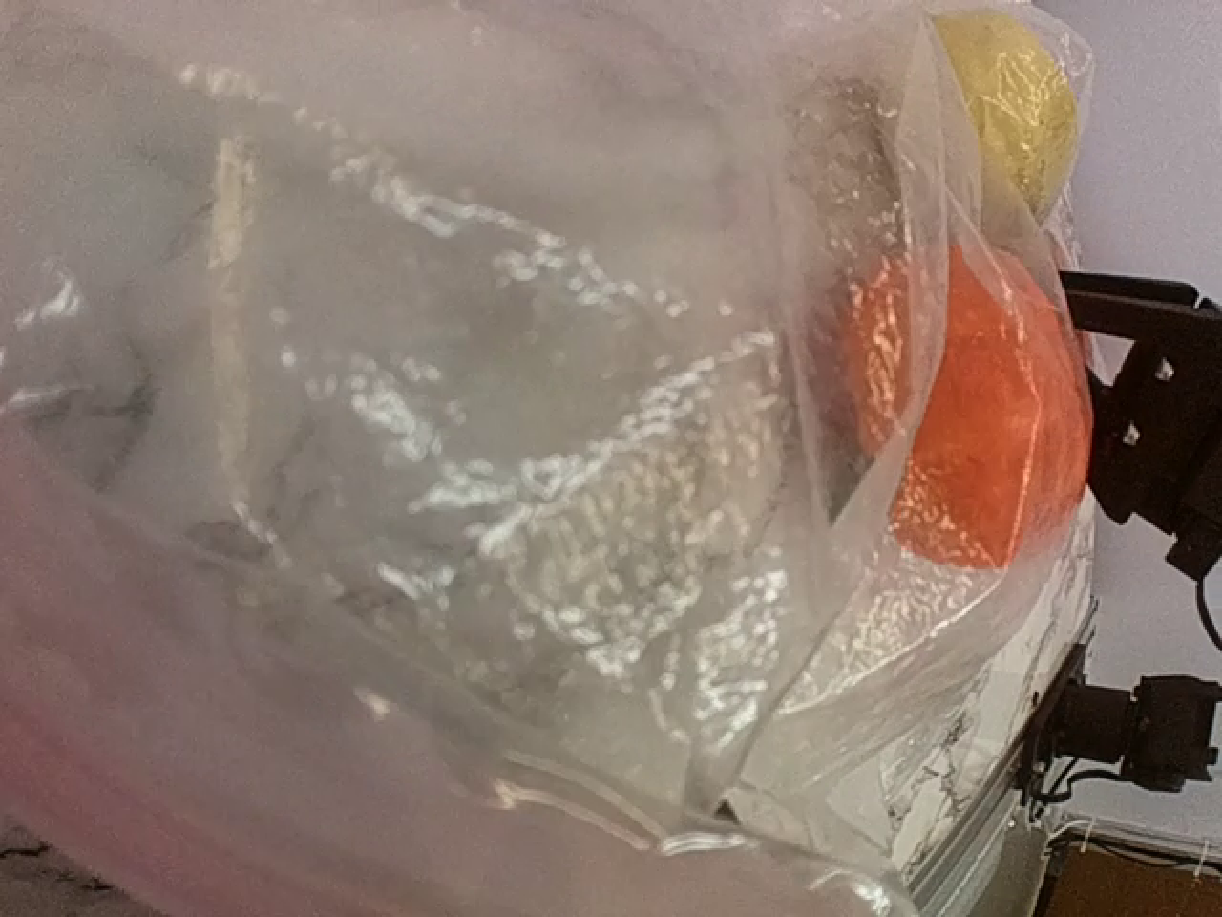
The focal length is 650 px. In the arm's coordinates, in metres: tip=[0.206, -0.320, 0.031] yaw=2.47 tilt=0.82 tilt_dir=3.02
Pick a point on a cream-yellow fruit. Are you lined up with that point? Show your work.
Cream-yellow fruit: pixel (1020, 100)
Going straight down, the gripper lands at: (548, 762)
Gap right in the image ≈ 0.132 m
Gap up in the image ≈ 0.163 m
Image right, in the arm's axes = (cos(yaw), sin(yaw)) = (cos(2.47), sin(2.47)) = (-0.783, 0.622)
Image up, in the arm's axes = (-sin(yaw), cos(yaw)) = (-0.622, -0.783)
Move = gap right * image right + gap up * image up = 0.132 * (-0.783, 0.622) + 0.163 * (-0.622, -0.783) = (-0.205, -0.046) m
New position = tip + move = (0.206, -0.320) + (-0.205, -0.046) = (0.001, -0.366) m
Distance to move = sqrt((-0.205)^2 + (-0.046)^2) = 0.210 m
Lined up (within 0.02 m)? 0.210 >= 0.02, so no
